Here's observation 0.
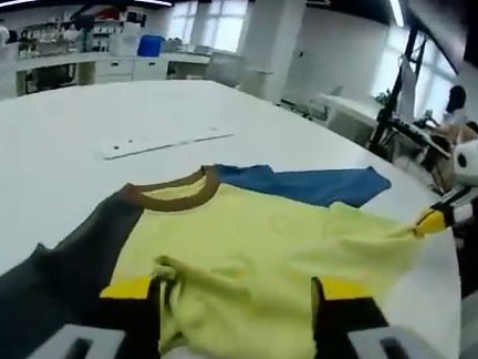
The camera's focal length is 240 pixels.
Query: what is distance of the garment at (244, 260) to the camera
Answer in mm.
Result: 222mm
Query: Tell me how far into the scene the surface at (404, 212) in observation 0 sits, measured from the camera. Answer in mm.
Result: 412mm
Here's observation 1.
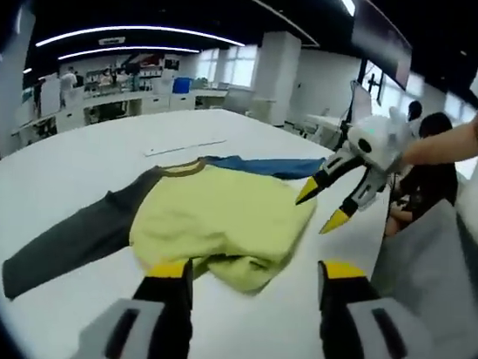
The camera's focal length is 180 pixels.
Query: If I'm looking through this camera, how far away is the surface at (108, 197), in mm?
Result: 292mm
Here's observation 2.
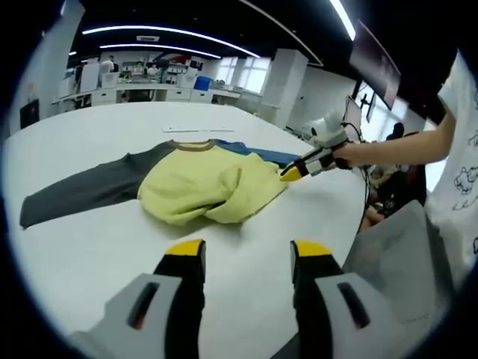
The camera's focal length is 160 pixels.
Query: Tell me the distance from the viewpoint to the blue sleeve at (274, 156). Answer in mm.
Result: 524mm
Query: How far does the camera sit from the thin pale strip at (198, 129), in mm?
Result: 562mm
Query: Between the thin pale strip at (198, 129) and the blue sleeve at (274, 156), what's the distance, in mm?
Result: 301mm
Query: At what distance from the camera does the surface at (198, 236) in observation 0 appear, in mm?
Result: 240mm
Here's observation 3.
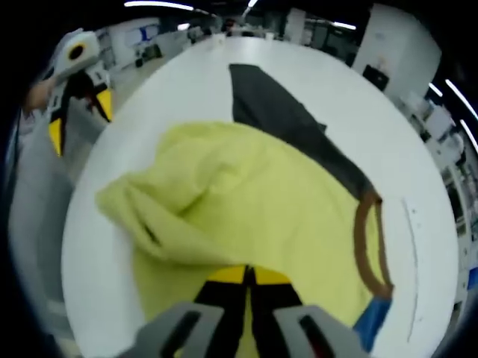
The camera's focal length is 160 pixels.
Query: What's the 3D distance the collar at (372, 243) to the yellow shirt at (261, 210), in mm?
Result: 141mm
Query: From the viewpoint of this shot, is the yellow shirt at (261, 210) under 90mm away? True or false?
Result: false
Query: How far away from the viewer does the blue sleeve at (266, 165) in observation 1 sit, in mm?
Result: 513mm
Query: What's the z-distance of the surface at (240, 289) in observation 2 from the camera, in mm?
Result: 155mm
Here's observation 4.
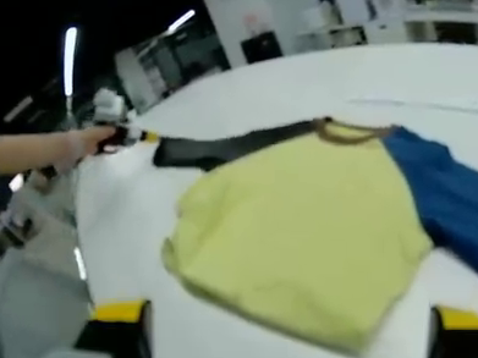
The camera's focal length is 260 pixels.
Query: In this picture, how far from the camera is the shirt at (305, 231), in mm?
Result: 249mm
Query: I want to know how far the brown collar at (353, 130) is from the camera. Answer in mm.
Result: 369mm
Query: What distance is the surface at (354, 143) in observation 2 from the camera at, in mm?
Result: 302mm
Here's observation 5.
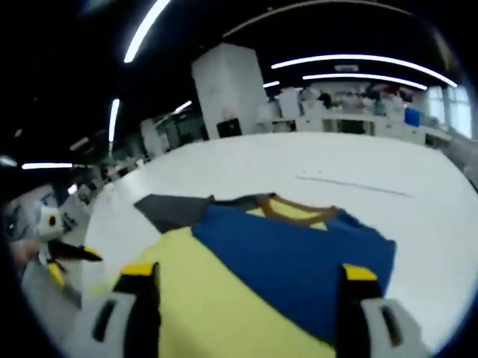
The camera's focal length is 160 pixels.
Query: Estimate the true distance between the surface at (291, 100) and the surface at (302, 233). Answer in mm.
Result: 2333mm
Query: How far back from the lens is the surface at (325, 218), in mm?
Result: 216mm
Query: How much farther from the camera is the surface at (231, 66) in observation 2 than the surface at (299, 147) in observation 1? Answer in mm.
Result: 4926mm
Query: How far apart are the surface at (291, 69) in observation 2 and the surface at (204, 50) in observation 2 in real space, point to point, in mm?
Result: 4043mm
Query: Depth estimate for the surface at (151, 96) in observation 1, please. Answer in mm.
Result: 2042mm
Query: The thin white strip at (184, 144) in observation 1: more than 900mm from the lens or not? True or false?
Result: false
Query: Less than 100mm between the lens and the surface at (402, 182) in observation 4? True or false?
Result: false
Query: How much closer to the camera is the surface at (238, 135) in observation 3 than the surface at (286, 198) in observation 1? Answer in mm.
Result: 195mm
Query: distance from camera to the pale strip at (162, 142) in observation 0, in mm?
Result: 415mm
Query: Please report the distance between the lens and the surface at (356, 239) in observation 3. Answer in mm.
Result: 135mm
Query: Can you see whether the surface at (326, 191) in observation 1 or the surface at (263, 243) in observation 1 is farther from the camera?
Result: the surface at (326, 191) in observation 1
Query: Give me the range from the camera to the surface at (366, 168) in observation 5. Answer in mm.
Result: 336mm
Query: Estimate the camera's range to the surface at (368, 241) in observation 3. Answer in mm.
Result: 133mm
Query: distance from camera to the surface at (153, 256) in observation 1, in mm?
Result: 212mm
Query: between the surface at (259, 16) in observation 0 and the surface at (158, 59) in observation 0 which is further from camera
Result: the surface at (259, 16) in observation 0
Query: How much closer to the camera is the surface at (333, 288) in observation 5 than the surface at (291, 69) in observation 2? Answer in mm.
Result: 3588mm
